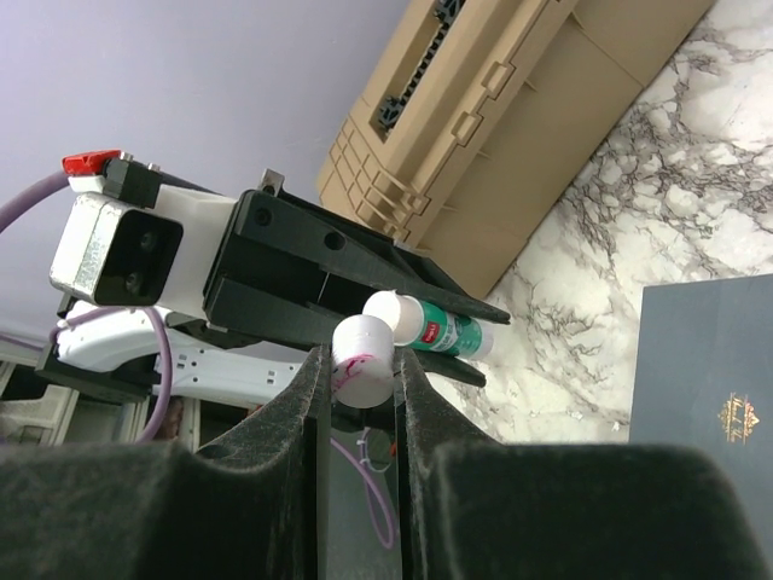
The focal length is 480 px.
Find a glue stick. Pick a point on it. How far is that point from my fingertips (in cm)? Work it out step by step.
Where the fingertips would meet: at (371, 355), depth ~ 14.9 cm
Glue stick: at (423, 326), depth ~ 17.9 cm
Forward = object depth - fingertip depth = 17.9 - 14.9 = 3.0 cm
Right of the fingertips ~ 1.8 cm
Down from the fingertips ~ -0.7 cm
Straight-line distance = sqrt(forward**2 + right**2 + down**2) = sqrt(3.0**2 + 1.8**2 + (-0.7)**2) = 3.6 cm
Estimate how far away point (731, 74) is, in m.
0.428
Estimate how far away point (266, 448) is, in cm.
7.3
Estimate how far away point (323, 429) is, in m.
0.084
